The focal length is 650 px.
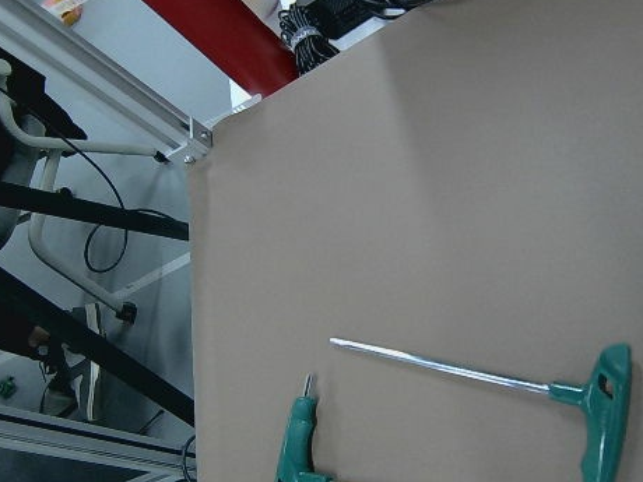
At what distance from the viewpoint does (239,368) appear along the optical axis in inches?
19.39

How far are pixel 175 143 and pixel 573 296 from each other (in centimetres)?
36.9

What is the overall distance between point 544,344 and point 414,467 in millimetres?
105

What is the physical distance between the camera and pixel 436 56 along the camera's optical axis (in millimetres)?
502

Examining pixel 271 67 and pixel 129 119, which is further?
pixel 271 67

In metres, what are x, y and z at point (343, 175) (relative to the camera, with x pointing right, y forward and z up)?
(0.017, 0.511, 0.052)

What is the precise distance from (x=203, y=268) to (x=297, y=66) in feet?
0.812

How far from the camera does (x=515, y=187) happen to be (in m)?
0.417

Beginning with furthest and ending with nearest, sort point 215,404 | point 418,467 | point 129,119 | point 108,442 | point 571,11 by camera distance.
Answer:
point 108,442, point 129,119, point 215,404, point 571,11, point 418,467

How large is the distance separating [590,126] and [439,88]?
0.411 ft

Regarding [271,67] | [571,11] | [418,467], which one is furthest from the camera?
[271,67]

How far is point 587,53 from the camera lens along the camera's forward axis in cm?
42.5

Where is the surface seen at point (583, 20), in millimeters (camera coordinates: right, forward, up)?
(181, 438, 152)

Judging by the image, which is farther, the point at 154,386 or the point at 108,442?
the point at 154,386

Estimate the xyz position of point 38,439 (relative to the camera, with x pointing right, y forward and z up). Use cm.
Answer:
(-44.4, 105.2, -31.2)

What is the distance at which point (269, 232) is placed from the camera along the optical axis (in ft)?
1.750

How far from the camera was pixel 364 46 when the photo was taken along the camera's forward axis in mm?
553

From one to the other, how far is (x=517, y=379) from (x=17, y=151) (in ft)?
4.965

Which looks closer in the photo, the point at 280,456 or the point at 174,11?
the point at 280,456

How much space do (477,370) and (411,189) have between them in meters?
0.145

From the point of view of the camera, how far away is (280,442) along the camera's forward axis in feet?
1.460

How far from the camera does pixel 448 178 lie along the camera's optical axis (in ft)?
1.480

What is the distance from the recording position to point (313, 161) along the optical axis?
535 millimetres
